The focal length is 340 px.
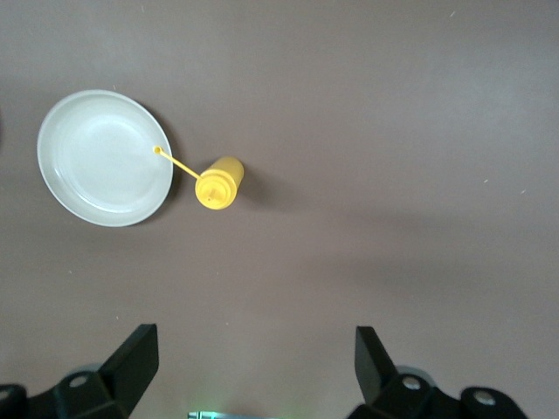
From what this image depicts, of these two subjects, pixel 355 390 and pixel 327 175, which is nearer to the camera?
pixel 327 175

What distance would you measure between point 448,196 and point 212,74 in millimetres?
401

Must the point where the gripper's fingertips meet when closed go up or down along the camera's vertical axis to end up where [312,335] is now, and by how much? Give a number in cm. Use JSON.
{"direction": "down", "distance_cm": 15.7}

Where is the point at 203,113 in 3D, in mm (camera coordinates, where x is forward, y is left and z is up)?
(494, 114, 143)

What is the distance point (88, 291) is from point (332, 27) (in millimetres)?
565

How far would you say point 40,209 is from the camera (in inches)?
20.85

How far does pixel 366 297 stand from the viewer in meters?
0.567

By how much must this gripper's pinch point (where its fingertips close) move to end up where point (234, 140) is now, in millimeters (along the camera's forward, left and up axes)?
(339, 59, 165)

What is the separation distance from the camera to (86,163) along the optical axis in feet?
1.659

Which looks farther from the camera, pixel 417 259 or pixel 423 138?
pixel 417 259

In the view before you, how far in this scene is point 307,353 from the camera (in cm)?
59.5

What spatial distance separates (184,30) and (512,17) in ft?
1.490

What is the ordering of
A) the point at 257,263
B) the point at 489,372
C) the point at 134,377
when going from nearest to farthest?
the point at 134,377
the point at 257,263
the point at 489,372

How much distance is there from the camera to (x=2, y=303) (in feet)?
1.870

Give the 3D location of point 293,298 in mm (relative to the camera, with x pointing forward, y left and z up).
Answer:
(567, -19, -146)

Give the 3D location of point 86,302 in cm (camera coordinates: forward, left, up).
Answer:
(57.0, 33.3, -15.6)

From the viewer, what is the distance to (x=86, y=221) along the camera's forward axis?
0.534 m

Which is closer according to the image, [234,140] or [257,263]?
[234,140]

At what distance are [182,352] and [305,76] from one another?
502 millimetres

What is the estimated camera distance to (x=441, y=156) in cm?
51.0

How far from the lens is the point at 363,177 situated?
0.517m

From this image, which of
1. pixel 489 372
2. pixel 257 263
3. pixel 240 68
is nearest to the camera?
pixel 240 68

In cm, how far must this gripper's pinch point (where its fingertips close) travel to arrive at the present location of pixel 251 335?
45.2

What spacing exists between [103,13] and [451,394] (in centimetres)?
84.2

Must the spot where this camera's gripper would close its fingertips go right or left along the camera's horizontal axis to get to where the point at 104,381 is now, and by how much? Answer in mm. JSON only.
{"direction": "left", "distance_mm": 48}

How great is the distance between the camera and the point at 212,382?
0.611 m

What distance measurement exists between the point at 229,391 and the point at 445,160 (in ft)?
1.787
